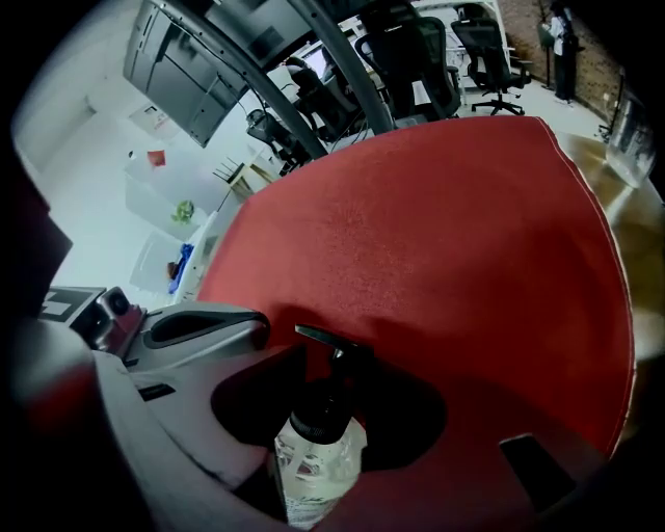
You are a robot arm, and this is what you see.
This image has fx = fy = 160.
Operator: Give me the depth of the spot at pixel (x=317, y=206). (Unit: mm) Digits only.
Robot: 204
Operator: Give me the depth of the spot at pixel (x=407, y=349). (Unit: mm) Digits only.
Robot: 92
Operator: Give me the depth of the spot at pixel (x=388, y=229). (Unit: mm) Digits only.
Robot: 136
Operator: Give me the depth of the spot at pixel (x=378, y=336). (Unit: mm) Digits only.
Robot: 106
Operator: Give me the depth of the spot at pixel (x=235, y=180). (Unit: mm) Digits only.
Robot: 1411
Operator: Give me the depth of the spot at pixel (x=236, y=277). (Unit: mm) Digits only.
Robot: 245
